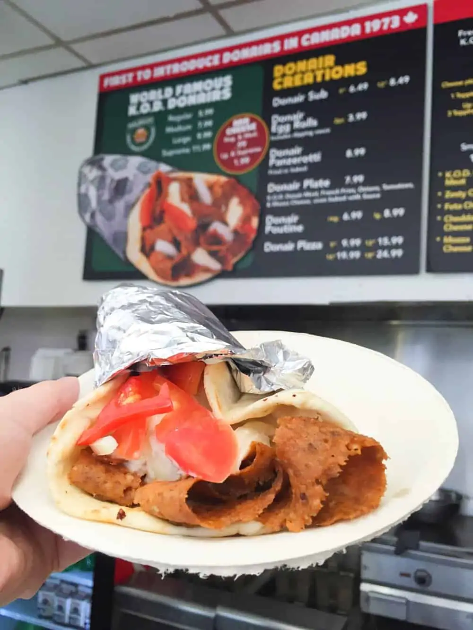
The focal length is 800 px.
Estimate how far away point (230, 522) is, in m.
0.36
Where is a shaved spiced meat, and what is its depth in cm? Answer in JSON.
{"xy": [261, 482], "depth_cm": 38.4}
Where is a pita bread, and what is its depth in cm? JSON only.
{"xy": [219, 406], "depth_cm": 40.8}
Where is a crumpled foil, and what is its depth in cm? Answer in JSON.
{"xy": [185, 339], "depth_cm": 41.1}
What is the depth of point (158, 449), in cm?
39.8
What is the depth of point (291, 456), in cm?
36.3
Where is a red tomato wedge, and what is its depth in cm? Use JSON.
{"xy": [197, 438], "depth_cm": 38.2}
